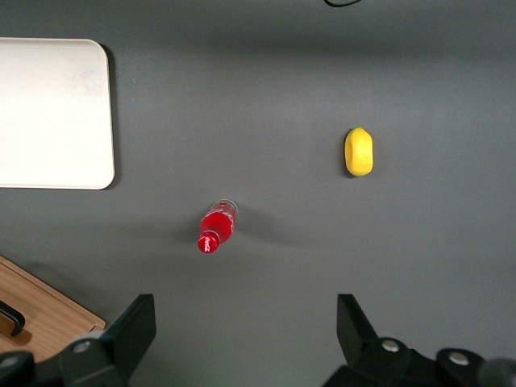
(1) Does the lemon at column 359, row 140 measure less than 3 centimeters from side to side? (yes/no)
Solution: no
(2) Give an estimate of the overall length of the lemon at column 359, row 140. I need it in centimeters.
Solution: I make the lemon at column 359, row 140 about 8.6 centimeters.
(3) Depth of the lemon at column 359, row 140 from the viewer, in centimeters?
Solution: Somewhere near 53.8 centimeters.
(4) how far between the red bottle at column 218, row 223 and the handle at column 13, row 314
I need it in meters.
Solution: Roughly 0.374 meters.
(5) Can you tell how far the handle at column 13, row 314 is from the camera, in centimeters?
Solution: About 50.3 centimeters from the camera.
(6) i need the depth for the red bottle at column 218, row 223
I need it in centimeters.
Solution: Around 46.9 centimeters.
